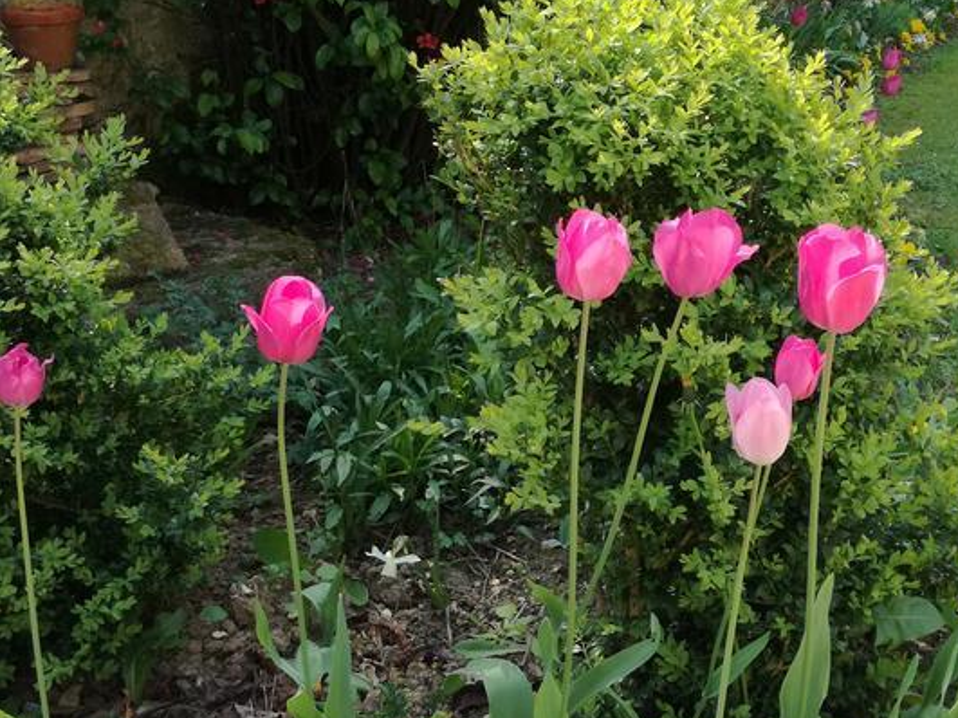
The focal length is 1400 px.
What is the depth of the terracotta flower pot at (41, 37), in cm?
415.2
